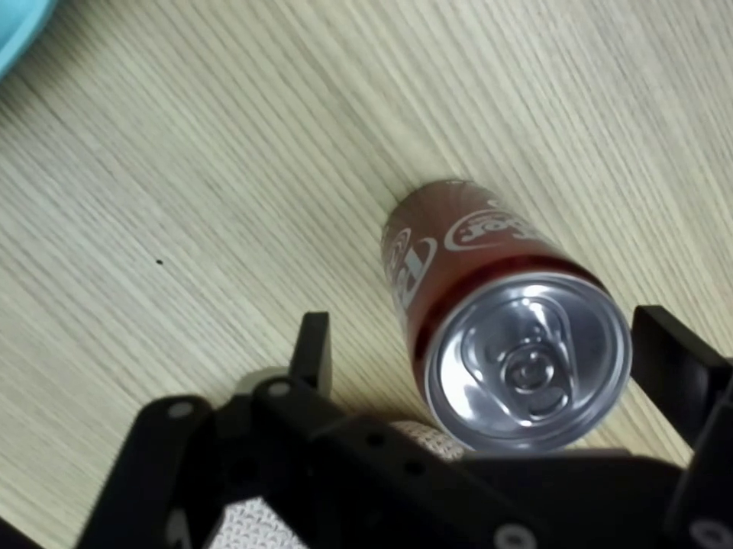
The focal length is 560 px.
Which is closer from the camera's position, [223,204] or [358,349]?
[223,204]

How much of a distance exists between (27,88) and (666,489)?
234 mm

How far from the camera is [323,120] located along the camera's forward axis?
0.22m

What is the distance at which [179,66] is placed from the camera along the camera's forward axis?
0.21m

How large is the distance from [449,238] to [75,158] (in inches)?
5.91

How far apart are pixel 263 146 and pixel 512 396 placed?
0.14 metres

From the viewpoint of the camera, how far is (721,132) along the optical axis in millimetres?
229

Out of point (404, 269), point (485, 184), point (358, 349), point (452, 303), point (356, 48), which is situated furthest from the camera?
point (358, 349)

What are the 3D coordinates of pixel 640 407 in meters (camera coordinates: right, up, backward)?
(0.137, -0.067, -0.279)

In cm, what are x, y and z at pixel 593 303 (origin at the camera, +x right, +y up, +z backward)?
(5.7, -0.7, -14.0)

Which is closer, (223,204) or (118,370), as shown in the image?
(223,204)

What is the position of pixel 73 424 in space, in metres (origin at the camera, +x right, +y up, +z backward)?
(-0.135, -0.069, -0.260)

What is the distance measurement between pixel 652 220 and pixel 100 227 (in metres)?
0.23

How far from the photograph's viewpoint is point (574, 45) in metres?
0.21

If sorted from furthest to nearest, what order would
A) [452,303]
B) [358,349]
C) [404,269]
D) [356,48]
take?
[358,349] → [356,48] → [404,269] → [452,303]

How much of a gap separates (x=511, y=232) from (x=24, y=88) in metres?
0.18

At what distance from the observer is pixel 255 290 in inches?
9.55

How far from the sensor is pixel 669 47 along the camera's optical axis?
216 mm

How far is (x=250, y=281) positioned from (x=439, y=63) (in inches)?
4.63

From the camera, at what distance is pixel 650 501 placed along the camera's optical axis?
8.7 centimetres

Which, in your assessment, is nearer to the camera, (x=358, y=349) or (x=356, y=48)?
(x=356, y=48)

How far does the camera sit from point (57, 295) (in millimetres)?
238

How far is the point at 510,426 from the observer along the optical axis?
14.9cm
